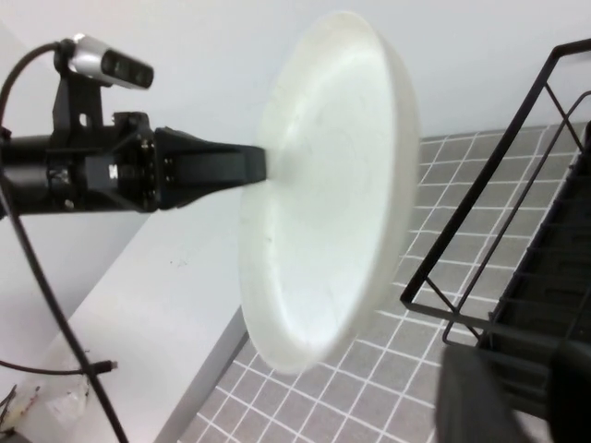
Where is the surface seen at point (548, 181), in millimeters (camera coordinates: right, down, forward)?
(268, -55, 594)

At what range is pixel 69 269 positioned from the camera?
1.15m

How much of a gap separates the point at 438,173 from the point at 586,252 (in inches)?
10.67

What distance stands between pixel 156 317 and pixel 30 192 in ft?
1.78

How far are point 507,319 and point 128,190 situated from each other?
34.5 centimetres

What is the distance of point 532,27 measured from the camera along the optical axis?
545 millimetres

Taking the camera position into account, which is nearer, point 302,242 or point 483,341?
point 302,242

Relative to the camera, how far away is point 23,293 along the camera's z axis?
1.07 meters

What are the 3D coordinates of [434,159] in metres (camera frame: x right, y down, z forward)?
(0.191, -0.102, 0.762)

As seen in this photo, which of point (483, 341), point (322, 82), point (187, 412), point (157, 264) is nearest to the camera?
point (322, 82)

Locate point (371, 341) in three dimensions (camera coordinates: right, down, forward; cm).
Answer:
(8.4, 11.6, 60.4)

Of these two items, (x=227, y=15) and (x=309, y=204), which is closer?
(x=309, y=204)

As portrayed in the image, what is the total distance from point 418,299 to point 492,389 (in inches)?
20.50

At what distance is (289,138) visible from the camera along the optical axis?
1.158ft

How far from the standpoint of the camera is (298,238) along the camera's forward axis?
333 millimetres

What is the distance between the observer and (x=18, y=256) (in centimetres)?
106.6

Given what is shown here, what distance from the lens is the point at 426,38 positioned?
630mm

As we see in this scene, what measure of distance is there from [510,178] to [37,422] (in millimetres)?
737

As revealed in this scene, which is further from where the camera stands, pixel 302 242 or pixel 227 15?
pixel 227 15

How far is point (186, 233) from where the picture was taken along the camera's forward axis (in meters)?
1.02

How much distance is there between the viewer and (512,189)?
62.3 centimetres

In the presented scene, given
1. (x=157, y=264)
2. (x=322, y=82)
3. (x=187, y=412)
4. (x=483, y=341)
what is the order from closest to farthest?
(x=322, y=82), (x=483, y=341), (x=187, y=412), (x=157, y=264)

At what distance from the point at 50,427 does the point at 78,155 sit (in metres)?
0.59
